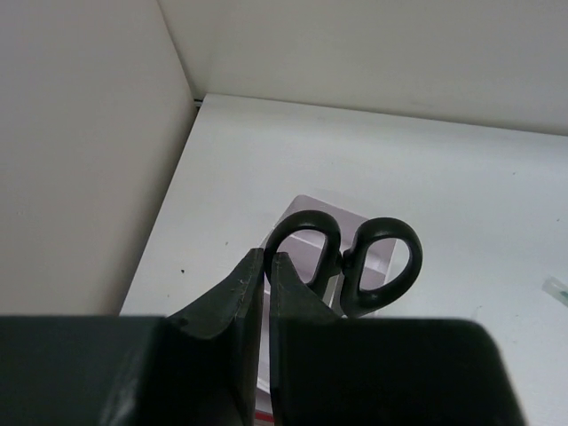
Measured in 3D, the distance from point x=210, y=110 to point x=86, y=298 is 26.0 centimetres.
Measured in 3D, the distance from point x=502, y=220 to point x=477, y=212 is 2.5 centimetres.
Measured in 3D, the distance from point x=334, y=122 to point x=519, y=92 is 19.2 centimetres.
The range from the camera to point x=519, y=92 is 35.1 centimetres.
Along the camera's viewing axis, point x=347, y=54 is 35.4 centimetres out.
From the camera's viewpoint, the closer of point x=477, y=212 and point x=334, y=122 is point x=477, y=212.
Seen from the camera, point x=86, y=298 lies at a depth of 31.3 centimetres.
